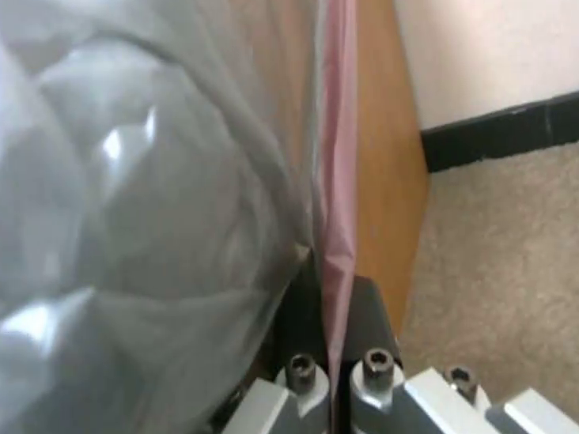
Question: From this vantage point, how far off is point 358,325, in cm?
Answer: approximately 10.6cm

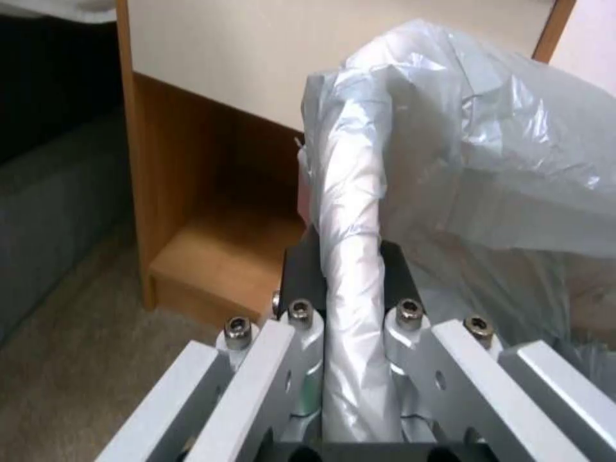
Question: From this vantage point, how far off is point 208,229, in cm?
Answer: approximately 55.8cm

